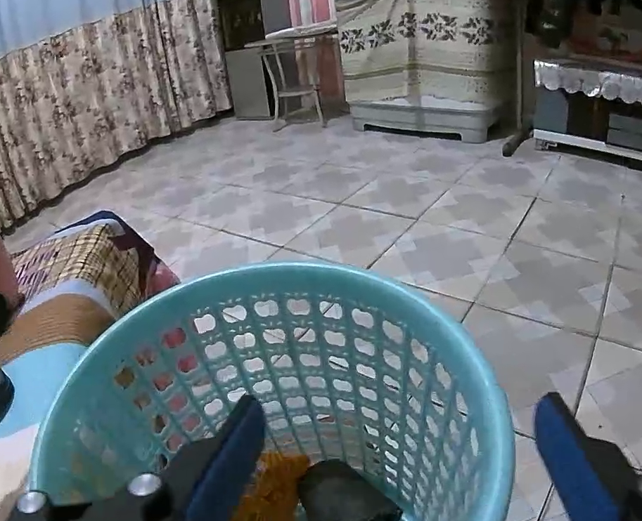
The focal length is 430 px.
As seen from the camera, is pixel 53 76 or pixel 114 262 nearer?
pixel 114 262

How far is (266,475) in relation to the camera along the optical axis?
1.130 feet

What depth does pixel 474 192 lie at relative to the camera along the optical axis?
4.686ft

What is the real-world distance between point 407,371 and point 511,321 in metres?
0.73

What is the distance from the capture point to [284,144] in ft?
7.23

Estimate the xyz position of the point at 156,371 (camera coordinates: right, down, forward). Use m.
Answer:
(-0.117, 0.075, 0.281)

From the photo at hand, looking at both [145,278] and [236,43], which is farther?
[236,43]

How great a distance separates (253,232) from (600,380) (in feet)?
3.66

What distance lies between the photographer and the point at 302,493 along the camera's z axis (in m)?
0.34

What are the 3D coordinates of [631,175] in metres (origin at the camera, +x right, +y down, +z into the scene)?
(1.227, -0.367, 1.393)

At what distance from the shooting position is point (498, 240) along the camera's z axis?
115.7 centimetres

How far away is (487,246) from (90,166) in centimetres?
238.0

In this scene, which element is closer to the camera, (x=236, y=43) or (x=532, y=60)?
(x=532, y=60)

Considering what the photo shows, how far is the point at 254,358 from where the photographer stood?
317 mm

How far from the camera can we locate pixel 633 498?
56 millimetres

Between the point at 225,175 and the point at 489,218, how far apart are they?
48.39 inches

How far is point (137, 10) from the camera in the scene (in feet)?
7.41

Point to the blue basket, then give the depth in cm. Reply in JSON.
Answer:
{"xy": [283, 283], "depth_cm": 28.7}
